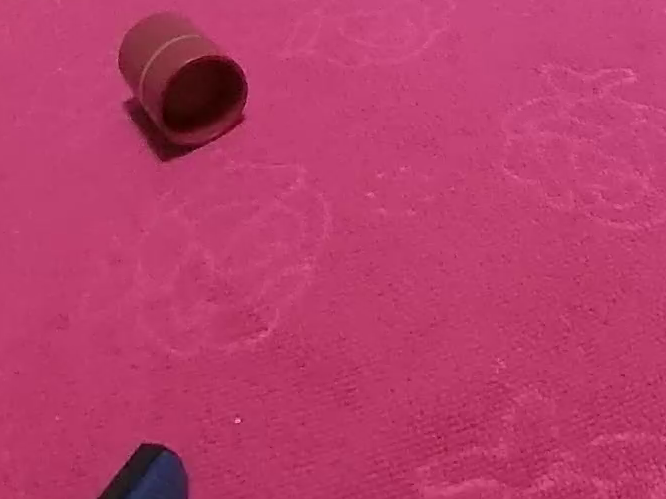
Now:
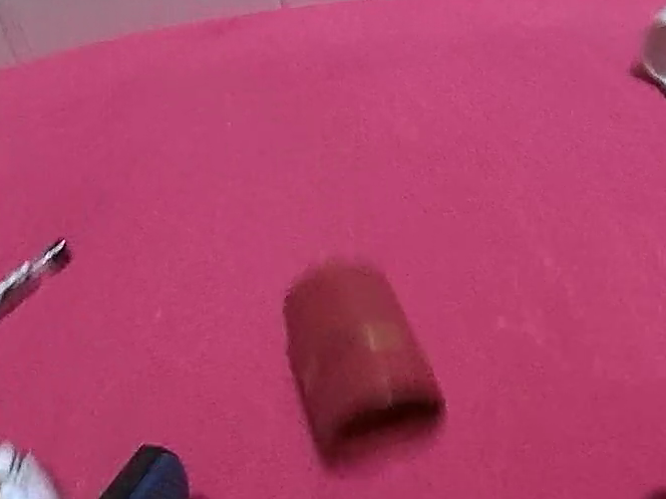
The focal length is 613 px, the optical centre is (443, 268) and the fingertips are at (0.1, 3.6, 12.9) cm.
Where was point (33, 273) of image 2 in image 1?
out of view
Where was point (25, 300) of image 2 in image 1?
out of view
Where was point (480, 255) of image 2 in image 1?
[265, 23]
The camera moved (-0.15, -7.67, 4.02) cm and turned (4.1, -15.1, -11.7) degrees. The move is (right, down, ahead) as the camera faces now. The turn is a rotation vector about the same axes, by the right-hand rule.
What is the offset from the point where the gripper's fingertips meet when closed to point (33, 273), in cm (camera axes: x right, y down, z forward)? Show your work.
In image 1: out of view, so can't triangulate
Depth ≈ 18.5 cm
Right of the camera ≈ -14.8 cm
Down from the camera ≈ 0.2 cm
Offset = (right, down, depth) - fingertips = (-14.8, 0.2, 18.5) - (0.1, 3.6, 12.9) = (-14.9, -3.4, 5.6) cm
If I closed now, would that point be between the fingertips? no
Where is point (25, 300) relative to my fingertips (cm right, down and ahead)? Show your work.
In image 1: out of view, so can't triangulate
Depth ≈ 18.3 cm
Right of the camera ≈ -15.0 cm
Down from the camera ≈ 1.2 cm
Offset = (right, down, depth) - fingertips = (-15.0, 1.2, 18.3) - (0.1, 3.6, 12.9) = (-15.1, -2.4, 5.4) cm
If I closed now, would that point be between the fingertips? no
